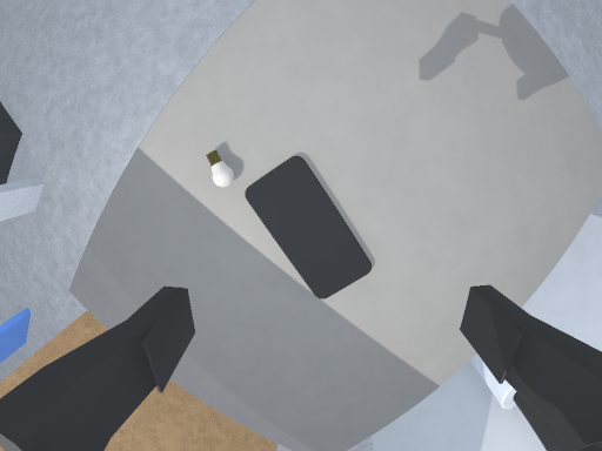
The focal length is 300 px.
Please say if the bulb is on the left or right of the tool.
[A] right [B] left
[B] left
Could you work out how far sideways the hand needs to shift to line up with the phone?
0.8 cm to the left.
Up-down offset from the TCP line to the bulb, per the wrist camera?
[A] 3.8 cm up [B] 3.8 cm down
[A] 3.8 cm up
hmm, the point at (393,53)... left of my hand or right?
[A] left [B] right
[B] right
How far forward is the bulb, measured from the fingertips along where the gripper points?
[A] 140.8 cm [B] 39.6 cm [C] 74.7 cm [D] 21.0 cm
[D] 21.0 cm
What's the spacing between the jaw tips and the point at (380,342)?
[A] 3.6 cm [B] 30.4 cm [C] 7.3 cm [D] 14.9 cm
[B] 30.4 cm
Seen from my wrist camera, is the point at (329,87) above or below my line, and how far?
[A] 12.7 cm down [B] 12.7 cm up
[B] 12.7 cm up
Where is the point at (393,53) vertically relative to where my hand is pointing, in the wrist camera image?
[A] 17.2 cm down [B] 17.2 cm up
[B] 17.2 cm up
